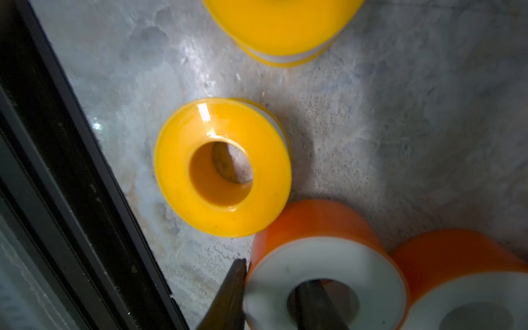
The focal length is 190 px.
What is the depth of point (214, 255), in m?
0.120
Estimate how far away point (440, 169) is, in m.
0.090
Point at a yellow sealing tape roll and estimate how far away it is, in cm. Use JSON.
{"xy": [226, 209], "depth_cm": 8.2}
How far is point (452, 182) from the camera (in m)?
0.091
